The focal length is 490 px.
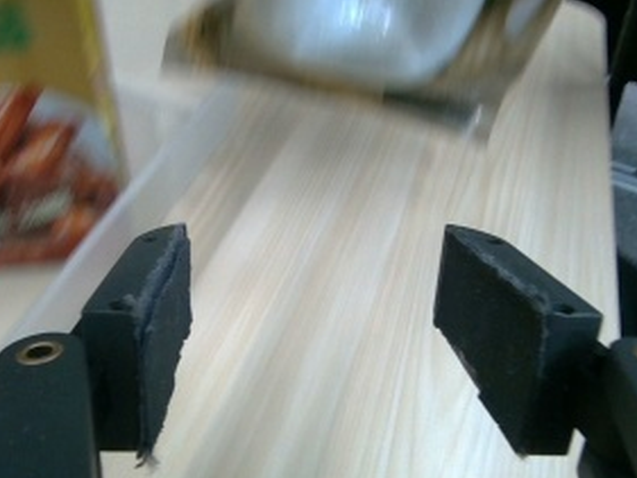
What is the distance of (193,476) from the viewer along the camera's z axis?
16.4 centimetres

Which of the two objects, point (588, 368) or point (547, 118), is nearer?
point (588, 368)

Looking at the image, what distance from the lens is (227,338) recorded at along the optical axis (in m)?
0.196

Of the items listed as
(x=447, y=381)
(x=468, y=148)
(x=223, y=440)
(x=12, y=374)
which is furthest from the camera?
(x=468, y=148)

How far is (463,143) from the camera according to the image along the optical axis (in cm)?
29.7

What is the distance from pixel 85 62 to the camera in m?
0.138

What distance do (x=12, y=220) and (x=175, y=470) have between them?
10.7 cm

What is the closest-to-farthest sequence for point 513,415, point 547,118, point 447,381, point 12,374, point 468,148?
1. point 12,374
2. point 513,415
3. point 447,381
4. point 468,148
5. point 547,118

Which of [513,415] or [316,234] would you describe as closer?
[513,415]

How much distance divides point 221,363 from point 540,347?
13.8cm

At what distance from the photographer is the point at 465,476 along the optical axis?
0.182 metres

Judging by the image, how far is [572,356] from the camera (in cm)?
7.5

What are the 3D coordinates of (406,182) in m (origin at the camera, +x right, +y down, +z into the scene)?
(0.046, -0.030, 0.268)

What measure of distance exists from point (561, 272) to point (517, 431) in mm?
189

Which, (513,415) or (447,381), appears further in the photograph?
(447,381)

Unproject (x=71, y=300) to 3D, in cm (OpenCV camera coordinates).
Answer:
(-8.5, 2.1, 16.2)

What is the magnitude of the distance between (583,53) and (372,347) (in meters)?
0.312

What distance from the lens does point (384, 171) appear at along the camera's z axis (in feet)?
0.890

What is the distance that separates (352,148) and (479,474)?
17.0cm

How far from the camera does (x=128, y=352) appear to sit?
0.227 ft

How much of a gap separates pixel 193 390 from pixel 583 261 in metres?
0.197

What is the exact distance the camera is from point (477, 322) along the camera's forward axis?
3.61 inches

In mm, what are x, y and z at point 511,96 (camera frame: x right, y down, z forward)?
(125, -94, 333)
